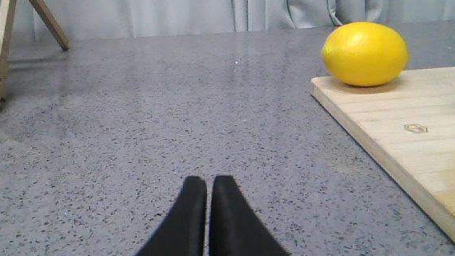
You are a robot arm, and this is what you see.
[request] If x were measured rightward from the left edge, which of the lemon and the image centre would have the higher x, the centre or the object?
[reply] The object
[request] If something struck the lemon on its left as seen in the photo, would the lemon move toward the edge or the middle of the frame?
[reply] The edge
